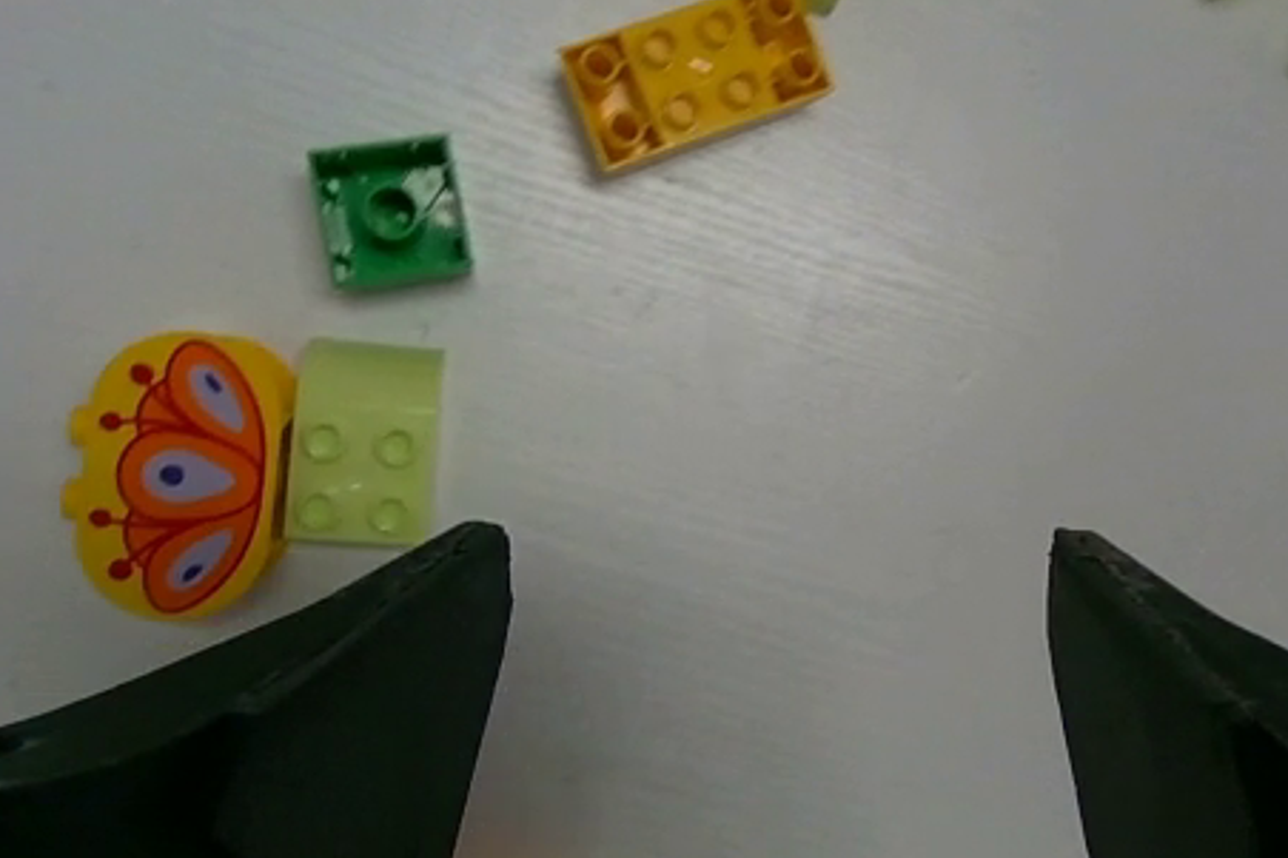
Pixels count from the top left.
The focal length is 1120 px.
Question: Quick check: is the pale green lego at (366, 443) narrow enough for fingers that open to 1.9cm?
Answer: no

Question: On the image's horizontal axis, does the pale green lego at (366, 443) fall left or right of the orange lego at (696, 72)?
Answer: left

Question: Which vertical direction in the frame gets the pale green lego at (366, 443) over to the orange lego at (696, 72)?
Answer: up

